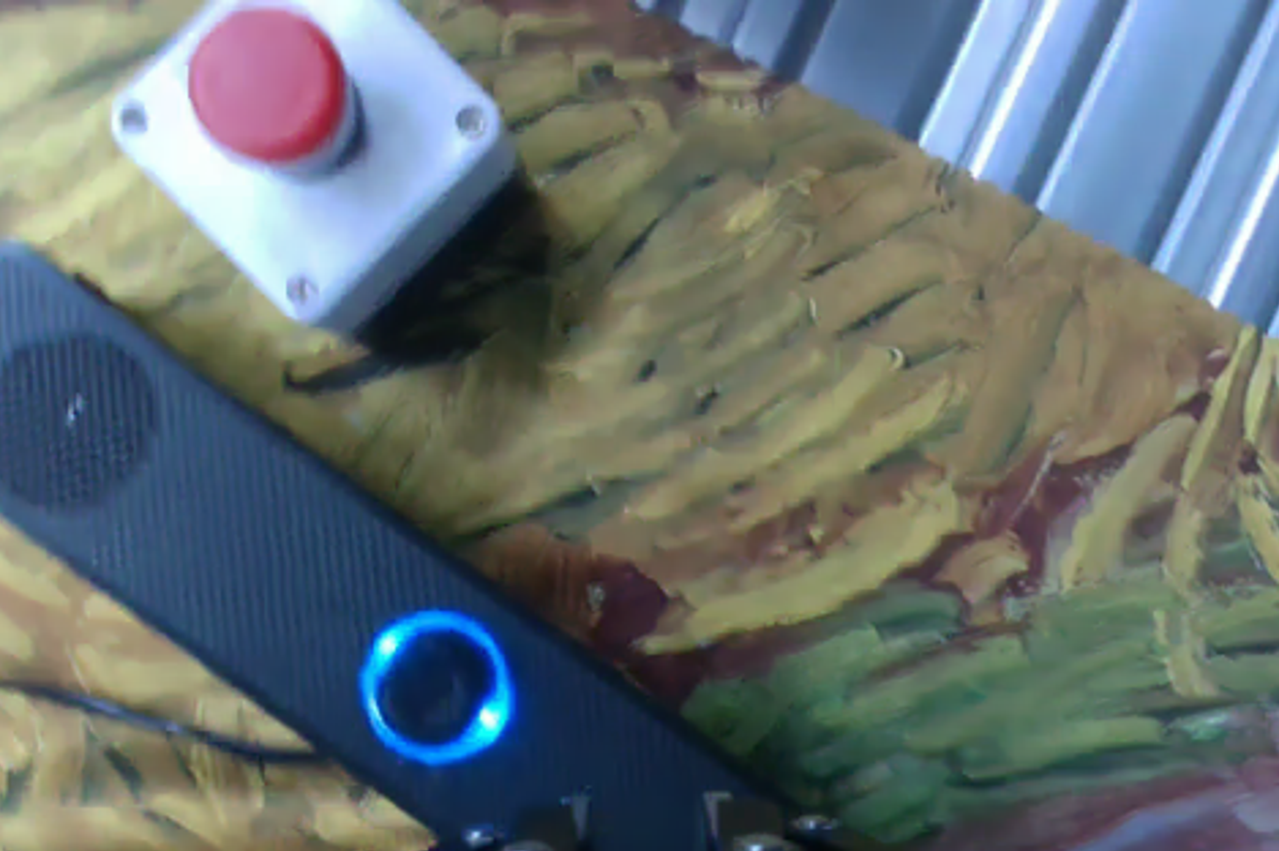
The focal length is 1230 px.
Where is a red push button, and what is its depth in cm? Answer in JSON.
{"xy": [271, 94], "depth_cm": 25.9}
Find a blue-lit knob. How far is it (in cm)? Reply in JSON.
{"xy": [434, 680], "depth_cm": 30.0}
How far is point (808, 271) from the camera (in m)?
0.351
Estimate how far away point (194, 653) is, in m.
0.302
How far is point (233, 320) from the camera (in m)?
0.353
